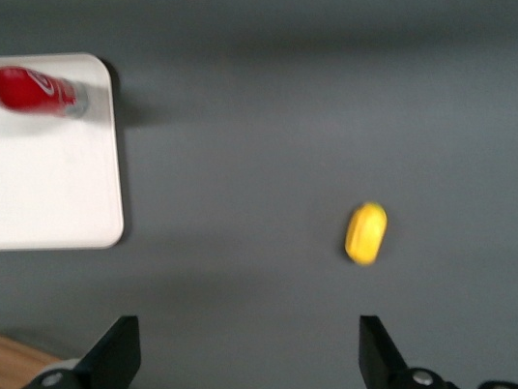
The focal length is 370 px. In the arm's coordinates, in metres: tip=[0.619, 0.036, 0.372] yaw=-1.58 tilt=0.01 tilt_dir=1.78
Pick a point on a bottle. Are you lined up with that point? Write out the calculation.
Bottle: pixel (23, 92)
Going straight down, the gripper lands at: (265, 197)
Gap right in the picture ≈ -0.250 m
Gap up in the picture ≈ 0.137 m
Picture right, in the arm's axes = (cos(yaw), sin(yaw)) = (cos(-1.58), sin(-1.58)) = (-0.009, -1.000)
Picture up, in the arm's axes = (-sin(yaw), cos(yaw)) = (1.000, -0.009)
Move = gap right * picture right + gap up * picture up = -0.250 * (-0.009, -1.000) + 0.137 * (1.000, -0.009) = (0.139, 0.249) m
Target = tip + move = (0.619, 0.036) + (0.139, 0.249) = (0.758, 0.285) m
Length of the move = sqrt(0.139^2 + 0.249^2) = 0.285 m
Lined up (within 0.02 m)? 0.285 >= 0.02, so no
